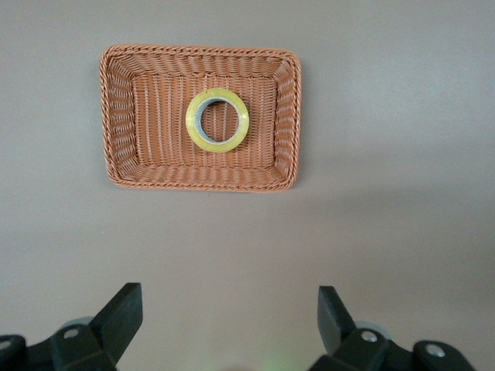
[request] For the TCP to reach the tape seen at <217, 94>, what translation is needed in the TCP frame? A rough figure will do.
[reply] left by 48 mm, then up by 197 mm, then forward by 388 mm
